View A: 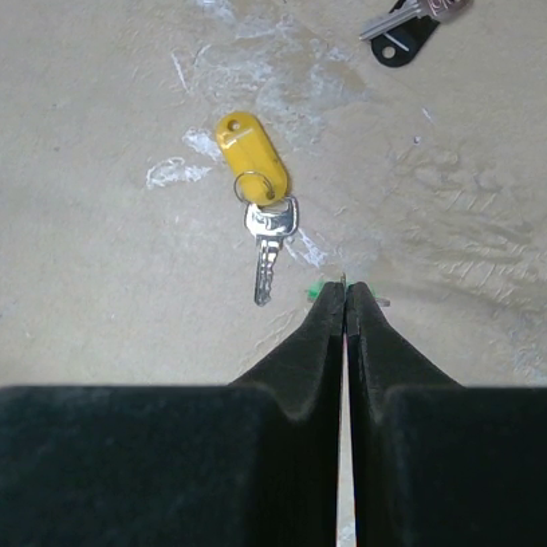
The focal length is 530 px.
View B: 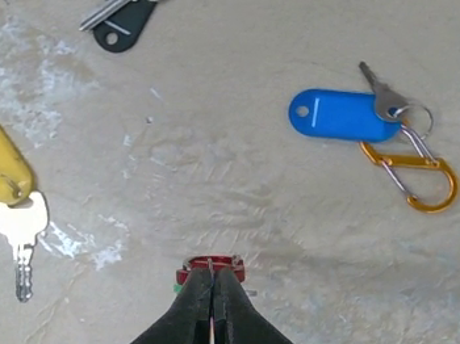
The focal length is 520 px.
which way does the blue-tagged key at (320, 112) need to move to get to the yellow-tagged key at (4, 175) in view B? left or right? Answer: left
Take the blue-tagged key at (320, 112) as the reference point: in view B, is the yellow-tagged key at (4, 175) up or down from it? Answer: down
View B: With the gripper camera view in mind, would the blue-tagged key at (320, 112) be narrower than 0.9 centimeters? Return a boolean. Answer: false
